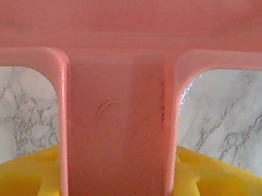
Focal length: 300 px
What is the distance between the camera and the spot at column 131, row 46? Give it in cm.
8.8 centimeters.
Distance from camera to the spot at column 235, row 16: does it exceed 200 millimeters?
Nope.
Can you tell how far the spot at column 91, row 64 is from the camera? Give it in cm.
6.4 centimeters.
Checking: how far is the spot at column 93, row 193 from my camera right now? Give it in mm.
71 millimeters.
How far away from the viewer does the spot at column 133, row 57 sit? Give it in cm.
6.5 centimeters.
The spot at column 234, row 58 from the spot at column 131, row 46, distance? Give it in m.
0.035 meters.
